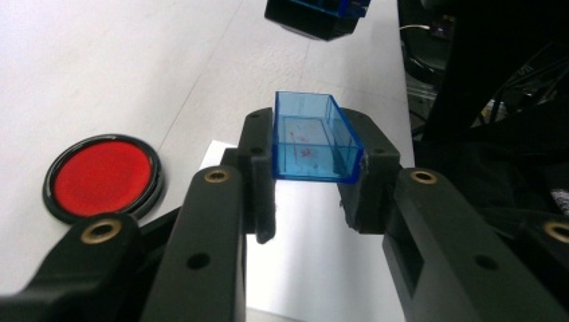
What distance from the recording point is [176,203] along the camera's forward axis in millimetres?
194

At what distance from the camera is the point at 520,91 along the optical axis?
834mm

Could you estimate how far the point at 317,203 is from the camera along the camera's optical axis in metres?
0.207

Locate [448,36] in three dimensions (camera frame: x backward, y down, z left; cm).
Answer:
(-82.2, -35.4, -46.7)

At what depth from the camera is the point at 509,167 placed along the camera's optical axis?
282mm

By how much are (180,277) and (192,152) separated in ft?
0.600

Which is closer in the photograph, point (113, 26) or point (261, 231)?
point (261, 231)

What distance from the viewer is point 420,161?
0.296 metres

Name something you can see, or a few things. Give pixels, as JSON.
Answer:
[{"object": "clear blue cap", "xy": [312, 137]}, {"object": "stamp", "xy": [317, 12]}]

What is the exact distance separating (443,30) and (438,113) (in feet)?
1.800

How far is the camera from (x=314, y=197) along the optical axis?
0.686 ft

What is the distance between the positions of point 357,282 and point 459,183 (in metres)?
0.152

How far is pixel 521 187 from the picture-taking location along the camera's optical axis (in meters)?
0.262

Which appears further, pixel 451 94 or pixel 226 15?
pixel 451 94

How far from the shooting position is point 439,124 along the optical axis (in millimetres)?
452

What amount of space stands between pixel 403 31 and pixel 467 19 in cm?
56.3

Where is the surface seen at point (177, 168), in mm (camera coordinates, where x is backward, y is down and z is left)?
(-209, 5, 77)

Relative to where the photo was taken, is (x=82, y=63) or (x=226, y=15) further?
(x=226, y=15)
